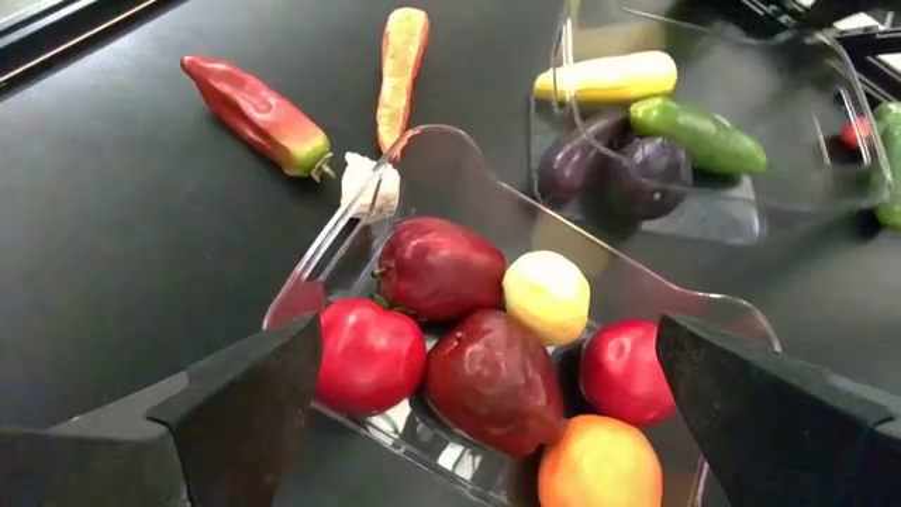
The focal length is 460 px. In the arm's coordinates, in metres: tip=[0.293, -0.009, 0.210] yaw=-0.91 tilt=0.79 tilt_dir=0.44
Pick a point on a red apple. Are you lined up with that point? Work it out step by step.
Red apple: pixel (373, 342)
Going straight down, the gripper lands at: (401, 413)
Error right in the image: about -0.024 m
Error up in the image: about 0.031 m
Image right, in the arm's axes = (cos(yaw), sin(yaw)) = (cos(-0.91), sin(-0.91)) = (0.614, -0.790)
Image up, in the arm's axes = (-sin(yaw), cos(yaw)) = (0.790, 0.614)
Move = error right * image right + error up * image up = -0.024 * (0.614, -0.790) + 0.031 * (0.790, 0.614) = (0.010, 0.038) m
Goal = tip + move = (0.293, -0.009) + (0.010, 0.038) = (0.303, 0.029) m
Length of the move = sqrt(0.010^2 + 0.038^2) = 0.039 m
Lined up (within 0.02 m)? 0.039 >= 0.02, so no
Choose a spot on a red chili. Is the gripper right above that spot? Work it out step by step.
Red chili: pixel (251, 107)
Going straight down, the gripper lands at: (401, 413)
Error right in the image: about -0.121 m
Error up in the image: about 0.203 m
Image right, in the arm's axes = (cos(yaw), sin(yaw)) = (cos(-0.91), sin(-0.91)) = (0.614, -0.790)
Image up, in the arm's axes = (-sin(yaw), cos(yaw)) = (0.790, 0.614)
Move = error right * image right + error up * image up = -0.121 * (0.614, -0.790) + 0.203 * (0.790, 0.614) = (0.086, 0.220) m
Goal = tip + move = (0.293, -0.009) + (0.086, 0.220) = (0.379, 0.211) m
Length of the move = sqrt(0.086^2 + 0.220^2) = 0.236 m
Lined up (within 0.02 m)? 0.236 >= 0.02, so no
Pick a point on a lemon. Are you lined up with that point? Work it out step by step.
Lemon: pixel (545, 282)
Going straight down, the gripper lands at: (401, 413)
Error right in the image: about 0.077 m
Error up in the image: about 0.072 m
Image right, in the arm's axes = (cos(yaw), sin(yaw)) = (cos(-0.91), sin(-0.91)) = (0.614, -0.790)
Image up, in the arm's axes = (-sin(yaw), cos(yaw)) = (0.790, 0.614)
Move = error right * image right + error up * image up = 0.077 * (0.614, -0.790) + 0.072 * (0.790, 0.614) = (0.104, -0.017) m
Goal = tip + move = (0.293, -0.009) + (0.104, -0.017) = (0.397, -0.026) m
Length of the move = sqrt(0.104^2 + (-0.017)^2) = 0.105 m
Lined up (within 0.02 m)? 0.105 >= 0.02, so no
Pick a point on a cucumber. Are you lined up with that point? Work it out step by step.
Cucumber: pixel (724, 149)
Going straight down, the gripper lands at: (401, 413)
Error right in the image: about 0.271 m
Error up in the image: about 0.221 m
Image right, in the arm's axes = (cos(yaw), sin(yaw)) = (cos(-0.91), sin(-0.91)) = (0.614, -0.790)
Image up, in the arm's axes = (-sin(yaw), cos(yaw)) = (0.790, 0.614)
Move = error right * image right + error up * image up = 0.271 * (0.614, -0.790) + 0.221 * (0.790, 0.614) = (0.341, -0.078) m
Goal = tip + move = (0.293, -0.009) + (0.341, -0.078) = (0.634, -0.087) m
Length of the move = sqrt(0.341^2 + (-0.078)^2) = 0.350 m
Lined up (within 0.02 m)? 0.350 >= 0.02, so no
